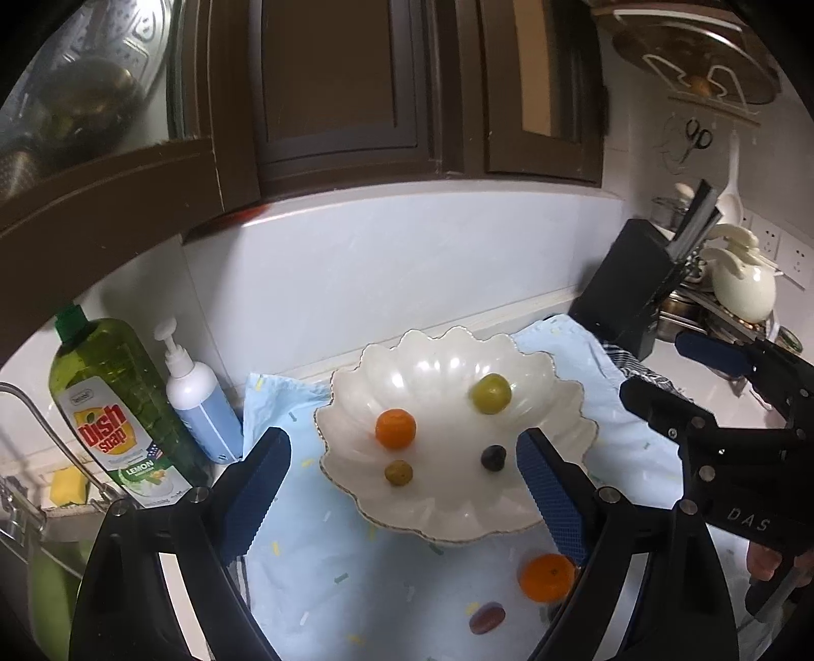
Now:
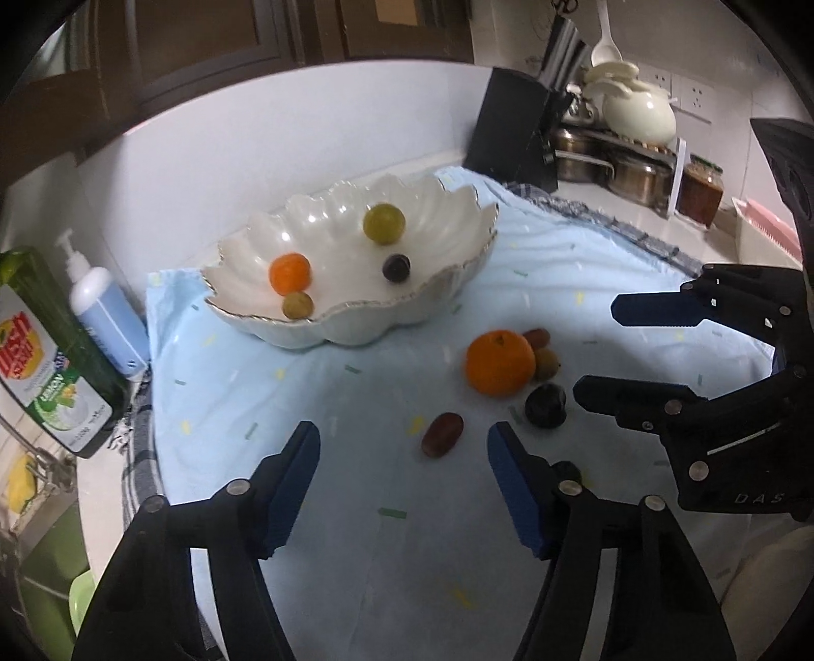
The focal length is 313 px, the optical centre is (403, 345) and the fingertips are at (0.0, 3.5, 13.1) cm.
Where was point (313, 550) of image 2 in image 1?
out of view
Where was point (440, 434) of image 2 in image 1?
[486, 622]
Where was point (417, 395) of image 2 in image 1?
[479, 585]
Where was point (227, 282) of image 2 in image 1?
[334, 425]
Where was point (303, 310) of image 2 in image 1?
[402, 480]
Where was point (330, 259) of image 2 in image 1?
[434, 415]
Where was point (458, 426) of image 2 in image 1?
[500, 618]
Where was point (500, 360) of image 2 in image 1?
[547, 585]
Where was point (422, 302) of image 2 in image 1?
[507, 513]
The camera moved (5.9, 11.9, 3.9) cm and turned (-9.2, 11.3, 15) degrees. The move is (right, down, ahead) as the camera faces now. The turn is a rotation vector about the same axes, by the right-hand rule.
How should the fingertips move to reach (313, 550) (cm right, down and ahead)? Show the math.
Match in image 1: out of view, so can't triangulate
Estimated depth ≈ 14.1 cm
Right of the camera ≈ -5.0 cm
Down from the camera ≈ 11.3 cm
From the fingertips = (right, down, depth) - fingertips = (-5.0, 11.3, 14.1) - (0.0, 3.5, 13.1) = (-5.0, 7.8, 1.0) cm
Between the fingers? no
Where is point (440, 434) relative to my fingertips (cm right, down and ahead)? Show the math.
Match in image 1: (486, 622)
Lens distortion: too large to triangulate
Estimated depth ≈ 17.7 cm
Right of the camera ≈ 2.2 cm
Down from the camera ≈ 5.2 cm
From the fingertips = (right, down, depth) - fingertips = (2.2, 5.2, 17.7) - (0.0, 3.5, 13.1) = (2.2, 1.7, 4.6) cm
Between the fingers? no
